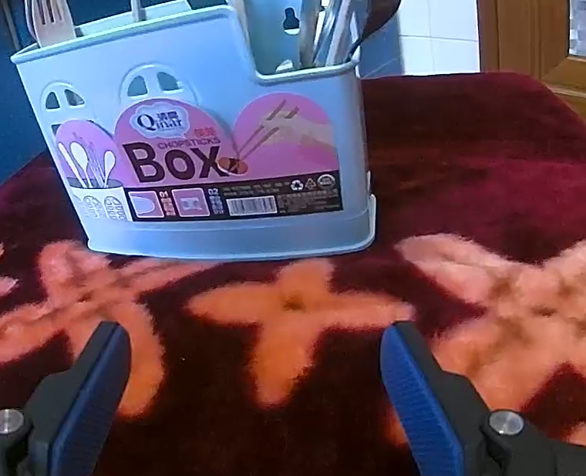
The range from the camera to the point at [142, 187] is 255 mm.
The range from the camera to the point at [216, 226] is 263 mm.
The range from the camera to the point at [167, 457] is 159 mm.
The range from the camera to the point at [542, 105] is 390 mm.
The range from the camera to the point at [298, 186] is 243 mm.
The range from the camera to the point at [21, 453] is 68 mm.
